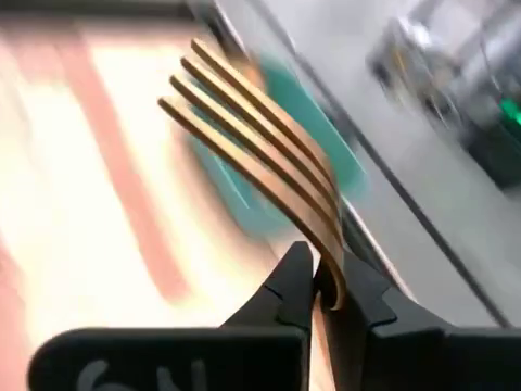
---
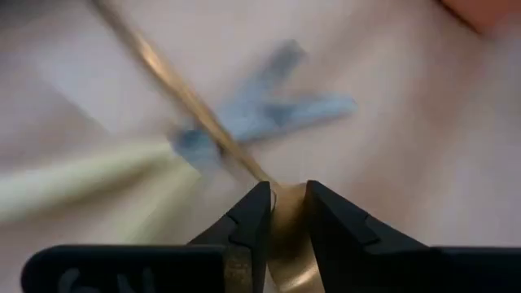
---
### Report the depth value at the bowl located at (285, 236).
115 millimeters

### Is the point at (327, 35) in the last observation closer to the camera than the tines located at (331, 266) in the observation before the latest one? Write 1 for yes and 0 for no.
0

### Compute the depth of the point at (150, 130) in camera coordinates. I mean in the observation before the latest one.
418 millimeters

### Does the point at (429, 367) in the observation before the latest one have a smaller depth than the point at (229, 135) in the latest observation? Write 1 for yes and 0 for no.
1

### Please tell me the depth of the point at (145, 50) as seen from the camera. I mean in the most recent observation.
137 millimeters

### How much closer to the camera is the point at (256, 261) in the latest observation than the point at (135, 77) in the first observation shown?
389 millimeters

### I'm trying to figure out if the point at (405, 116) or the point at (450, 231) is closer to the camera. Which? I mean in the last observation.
the point at (450, 231)

